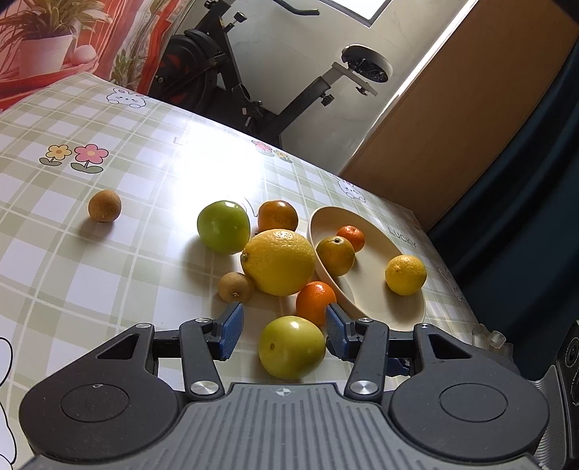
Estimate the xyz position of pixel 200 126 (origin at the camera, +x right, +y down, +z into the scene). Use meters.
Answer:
(-0.133, -0.187, 0.389)

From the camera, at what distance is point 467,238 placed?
0.62m

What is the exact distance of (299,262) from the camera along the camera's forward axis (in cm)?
21.1

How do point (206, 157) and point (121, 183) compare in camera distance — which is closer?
point (121, 183)

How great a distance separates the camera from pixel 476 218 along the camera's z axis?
608 millimetres

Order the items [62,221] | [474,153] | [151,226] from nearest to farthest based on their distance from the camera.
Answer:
[62,221] → [151,226] → [474,153]

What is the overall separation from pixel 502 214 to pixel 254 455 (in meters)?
0.77

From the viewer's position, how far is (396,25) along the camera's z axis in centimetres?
85.3

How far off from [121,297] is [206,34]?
45.97 inches

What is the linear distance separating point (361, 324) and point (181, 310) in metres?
0.13

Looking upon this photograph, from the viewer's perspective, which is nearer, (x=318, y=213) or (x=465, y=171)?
(x=318, y=213)

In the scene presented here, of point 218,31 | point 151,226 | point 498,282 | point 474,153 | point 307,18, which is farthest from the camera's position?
point 307,18

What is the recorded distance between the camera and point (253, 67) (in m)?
1.15

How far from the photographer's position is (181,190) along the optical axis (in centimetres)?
26.7

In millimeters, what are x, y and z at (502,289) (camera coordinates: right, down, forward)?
(503, 103, 463)

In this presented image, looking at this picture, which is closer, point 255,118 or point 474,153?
point 474,153

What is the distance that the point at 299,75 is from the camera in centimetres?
114.1

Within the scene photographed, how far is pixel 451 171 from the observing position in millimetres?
622

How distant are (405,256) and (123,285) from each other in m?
0.32

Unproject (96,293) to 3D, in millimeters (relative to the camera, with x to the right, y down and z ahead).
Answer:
(-127, 34, 151)

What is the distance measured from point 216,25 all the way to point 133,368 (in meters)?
1.23

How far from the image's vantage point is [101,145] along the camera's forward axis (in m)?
0.24

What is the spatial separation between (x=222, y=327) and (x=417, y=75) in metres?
0.73
